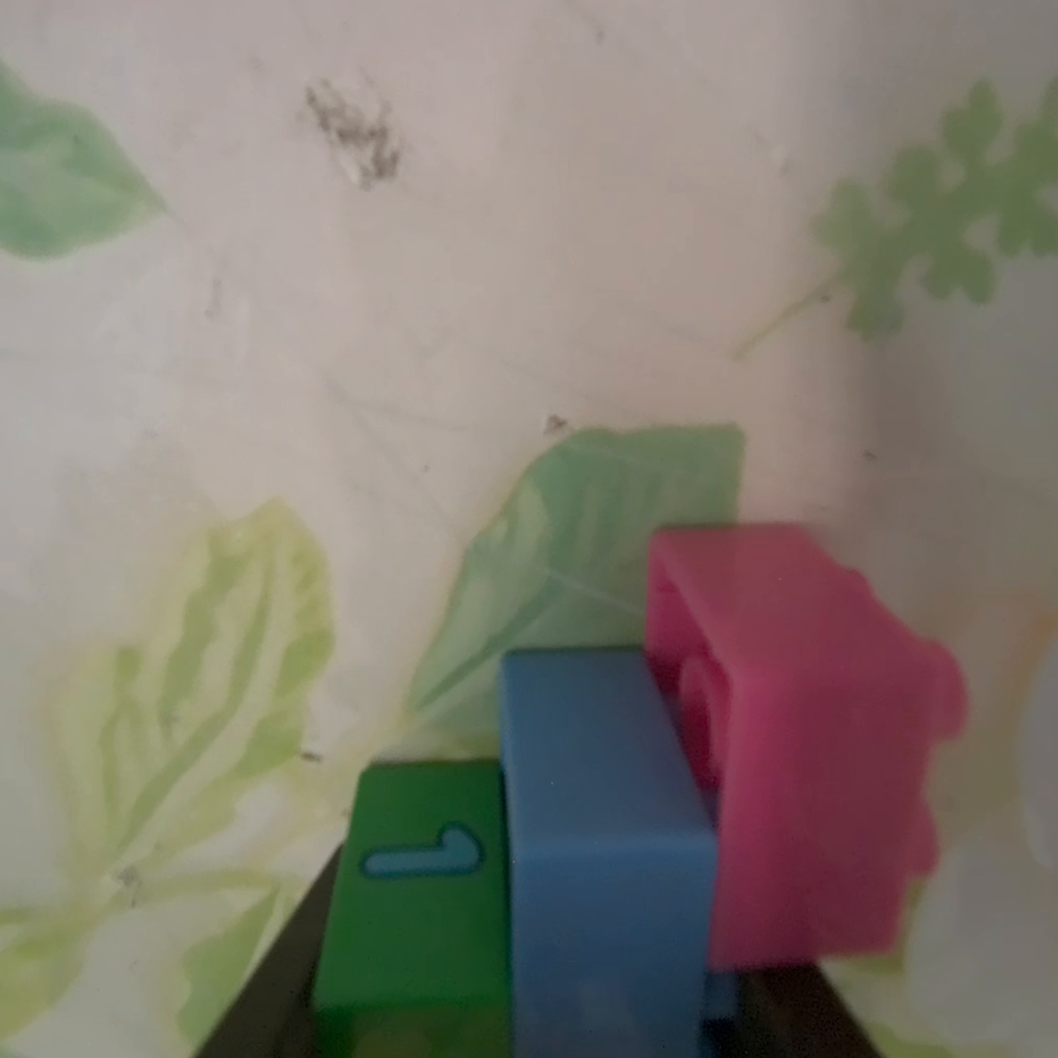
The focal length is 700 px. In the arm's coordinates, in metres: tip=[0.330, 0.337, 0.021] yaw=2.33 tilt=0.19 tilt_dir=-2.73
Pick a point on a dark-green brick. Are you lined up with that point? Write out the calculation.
Dark-green brick: pixel (418, 883)
Spot straight below the gripper: (532, 799)
Offset right in the picture ≈ -0.014 m
Offset up in the picture ≈ 0.011 m, after correcting for the viewing angle (in raw pixels, the point is below the landing spot)
Picture right, in the arm's axes = (cos(yaw), sin(yaw)) = (cos(2.33), sin(2.33)) = (-0.688, 0.725)
Picture up, in the arm's axes = (-sin(yaw), cos(yaw)) = (-0.725, -0.688)
Move = offset right * picture right + offset up * picture up = -0.014 * (-0.688, 0.725) + 0.011 * (-0.725, -0.688) = (0.002, -0.018) m
Goal = tip + move = (0.330, 0.337) + (0.002, -0.018) = (0.332, 0.319) m
Length of the move = sqrt(0.002^2 + (-0.018)^2) = 0.018 m
Lined up (within 0.02 m)? 0.018 < 0.02, so yes
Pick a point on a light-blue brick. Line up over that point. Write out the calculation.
Light-blue brick: pixel (602, 839)
Spot straight below the gripper: (532, 799)
Offset right in the picture ≈ 0.004 m
Offset up in the picture ≈ 0.025 m, after correcting for the viewing angle (in raw pixels, the point is below the landing spot)
Picture right, in the arm's axes = (cos(yaw), sin(yaw)) = (cos(2.33), sin(2.33)) = (-0.688, 0.725)
Picture up, in the arm's axes = (-sin(yaw), cos(yaw)) = (-0.725, -0.688)
Move = offset right * picture right + offset up * picture up = 0.004 * (-0.688, 0.725) + 0.025 * (-0.725, -0.688) = (-0.021, -0.014) m
Goal = tip + move = (0.330, 0.337) + (-0.021, -0.014) = (0.309, 0.323) m
Length of the move = sqrt((-0.021)^2 + (-0.014)^2) = 0.025 m
Lined up already (within 0.02 m)? 0.025 >= 0.02, so no
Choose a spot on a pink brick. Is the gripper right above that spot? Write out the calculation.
Pink brick: pixel (796, 744)
Spot straight below the gripper: (532, 799)
Offset right in the picture ≈ 0.022 m
Offset up in the picture ≈ 0.033 m
Picture right, in the arm's axes = (cos(yaw), sin(yaw)) = (cos(2.33), sin(2.33)) = (-0.688, 0.725)
Picture up, in the arm's axes = (-sin(yaw), cos(yaw)) = (-0.725, -0.688)
Move = offset right * picture right + offset up * picture up = 0.022 * (-0.688, 0.725) + 0.033 * (-0.725, -0.688) = (-0.039, -0.007) m
Goal = tip + move = (0.330, 0.337) + (-0.039, -0.007) = (0.291, 0.330) m
Length of the move = sqrt((-0.039)^2 + (-0.007)^2) = 0.040 m
Lined up (within 0.02 m)? 0.040 >= 0.02, so no
